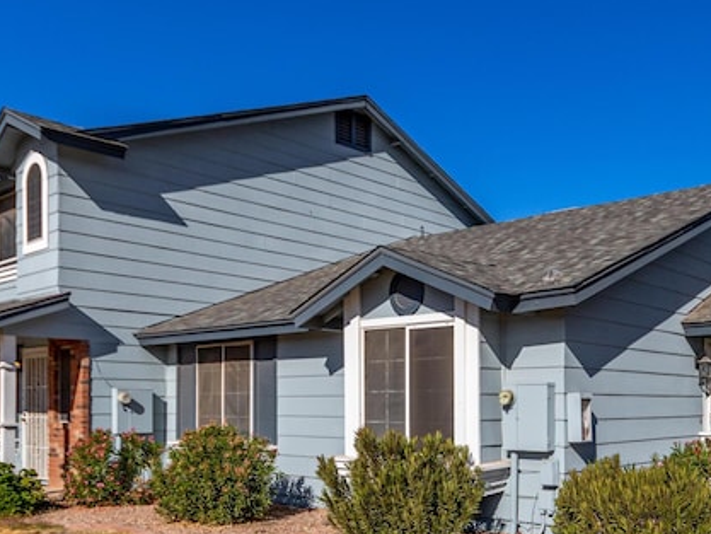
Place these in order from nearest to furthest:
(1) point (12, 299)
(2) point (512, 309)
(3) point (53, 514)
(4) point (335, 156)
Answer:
(2) point (512, 309), (3) point (53, 514), (1) point (12, 299), (4) point (335, 156)

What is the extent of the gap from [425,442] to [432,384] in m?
1.27

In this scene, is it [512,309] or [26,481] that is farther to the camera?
[26,481]

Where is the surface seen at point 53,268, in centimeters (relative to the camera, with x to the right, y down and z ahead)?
(-494, 3, 1379)

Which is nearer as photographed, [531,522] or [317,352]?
[531,522]

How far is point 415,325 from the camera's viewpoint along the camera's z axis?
1036 centimetres

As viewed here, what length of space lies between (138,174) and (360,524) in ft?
28.5

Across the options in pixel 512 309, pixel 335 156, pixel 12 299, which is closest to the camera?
pixel 512 309

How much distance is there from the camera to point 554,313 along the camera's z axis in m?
9.72

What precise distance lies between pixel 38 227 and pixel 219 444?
18.8 feet

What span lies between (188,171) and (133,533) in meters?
7.49

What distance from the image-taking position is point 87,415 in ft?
45.0

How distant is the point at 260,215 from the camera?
16.9 metres

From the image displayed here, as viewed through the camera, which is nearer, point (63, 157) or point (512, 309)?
point (512, 309)

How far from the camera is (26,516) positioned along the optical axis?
12010 millimetres

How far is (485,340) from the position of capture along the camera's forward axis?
32.5ft

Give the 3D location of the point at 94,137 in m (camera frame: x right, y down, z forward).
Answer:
(-4.31, -2.14, 14.00)

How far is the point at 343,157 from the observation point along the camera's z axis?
18575mm

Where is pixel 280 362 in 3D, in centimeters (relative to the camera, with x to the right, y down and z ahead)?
(-119, 152, 1314)

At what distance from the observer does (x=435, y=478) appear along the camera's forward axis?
8.76 meters

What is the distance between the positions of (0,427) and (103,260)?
3169mm

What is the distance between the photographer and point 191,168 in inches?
630

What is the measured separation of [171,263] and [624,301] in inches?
326
